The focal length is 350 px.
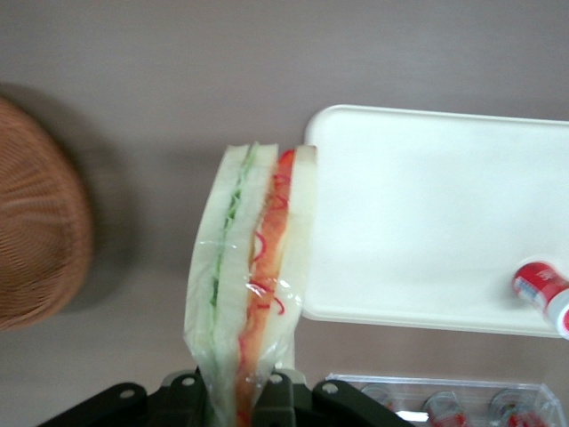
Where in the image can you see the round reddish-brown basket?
(36, 241)

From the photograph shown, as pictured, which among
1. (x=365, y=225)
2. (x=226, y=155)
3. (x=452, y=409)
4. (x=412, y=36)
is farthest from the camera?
(x=452, y=409)

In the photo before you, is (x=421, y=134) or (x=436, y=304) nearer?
(x=421, y=134)

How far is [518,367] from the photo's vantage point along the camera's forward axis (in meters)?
0.466

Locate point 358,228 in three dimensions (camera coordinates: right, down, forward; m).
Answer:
(0.086, 0.012, 0.412)

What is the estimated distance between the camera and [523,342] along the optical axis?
45.4 cm

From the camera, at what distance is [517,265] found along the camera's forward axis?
419 millimetres

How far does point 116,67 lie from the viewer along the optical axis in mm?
373

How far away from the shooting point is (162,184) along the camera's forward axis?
0.409 metres

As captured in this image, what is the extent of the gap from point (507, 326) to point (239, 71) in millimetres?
456

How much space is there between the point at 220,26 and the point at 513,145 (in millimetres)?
342

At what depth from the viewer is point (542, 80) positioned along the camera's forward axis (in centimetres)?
36.0

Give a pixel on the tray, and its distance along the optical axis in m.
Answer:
(427,213), 0.404 m

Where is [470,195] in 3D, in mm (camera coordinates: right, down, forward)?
(212, -26, 396)

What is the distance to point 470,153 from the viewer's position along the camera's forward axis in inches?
15.08

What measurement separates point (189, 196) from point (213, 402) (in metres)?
0.320

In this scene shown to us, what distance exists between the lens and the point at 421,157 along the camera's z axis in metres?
0.386

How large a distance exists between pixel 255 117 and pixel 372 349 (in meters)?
0.336

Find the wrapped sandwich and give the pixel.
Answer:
(252,266)

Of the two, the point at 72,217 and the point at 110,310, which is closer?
the point at 72,217
